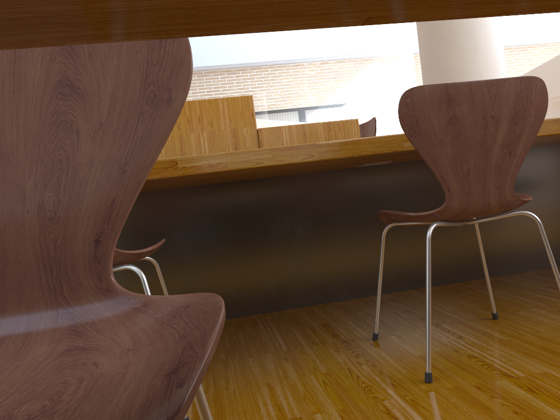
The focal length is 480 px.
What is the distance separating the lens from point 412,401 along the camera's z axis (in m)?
1.05

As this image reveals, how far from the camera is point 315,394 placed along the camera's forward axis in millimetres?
1146

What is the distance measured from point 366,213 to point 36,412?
6.16ft

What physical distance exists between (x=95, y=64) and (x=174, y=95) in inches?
3.4

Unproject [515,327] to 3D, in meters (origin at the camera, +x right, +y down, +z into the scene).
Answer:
(0.71, 0.35, 1.45)

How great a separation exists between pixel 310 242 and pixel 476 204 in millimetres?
930

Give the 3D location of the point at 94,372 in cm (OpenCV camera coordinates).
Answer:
(-13, 11, 34)

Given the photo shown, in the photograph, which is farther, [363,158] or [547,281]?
[547,281]

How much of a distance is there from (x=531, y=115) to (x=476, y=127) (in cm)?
16

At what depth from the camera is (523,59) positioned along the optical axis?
15.8 ft

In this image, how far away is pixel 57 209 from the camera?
0.48 meters

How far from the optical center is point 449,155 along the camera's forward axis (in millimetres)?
1158

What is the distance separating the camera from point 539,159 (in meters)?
2.21

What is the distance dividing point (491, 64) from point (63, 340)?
255 centimetres

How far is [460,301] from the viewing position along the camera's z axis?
183 cm

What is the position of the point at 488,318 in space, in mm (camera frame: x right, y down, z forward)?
(679, 352, 1579)

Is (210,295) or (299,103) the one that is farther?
(299,103)

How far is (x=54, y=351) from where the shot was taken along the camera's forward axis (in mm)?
408

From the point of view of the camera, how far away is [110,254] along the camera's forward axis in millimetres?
479

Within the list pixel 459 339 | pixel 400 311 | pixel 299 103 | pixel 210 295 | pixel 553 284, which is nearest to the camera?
pixel 210 295

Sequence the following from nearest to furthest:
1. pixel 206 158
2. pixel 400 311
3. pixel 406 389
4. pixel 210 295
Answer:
pixel 210 295, pixel 406 389, pixel 206 158, pixel 400 311

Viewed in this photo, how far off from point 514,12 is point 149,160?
353 mm

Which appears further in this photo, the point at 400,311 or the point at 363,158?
the point at 400,311
